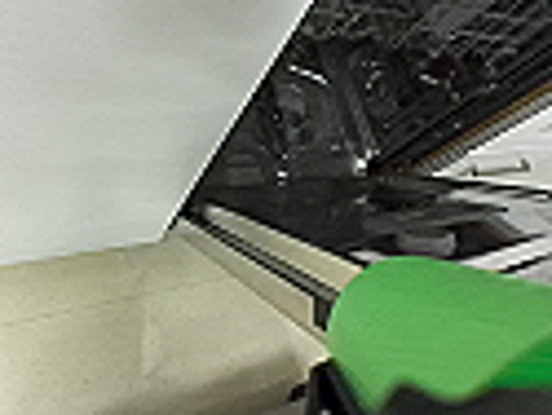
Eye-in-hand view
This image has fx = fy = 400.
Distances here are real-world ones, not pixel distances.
Question: how far away is the point at (253, 342) from the point at (24, 315)
Answer: 50.5 cm

Question: Determine the distance from the point at (426, 293) to the point at (417, 315).
Answer: 1.0 cm

Question: Roughly how far is the point at (240, 328) from the point at (333, 161) in the actual scene?
Answer: 49.8 cm

Question: Pick the farther one: the point at (253, 342) or the point at (24, 315).
Answer: the point at (253, 342)

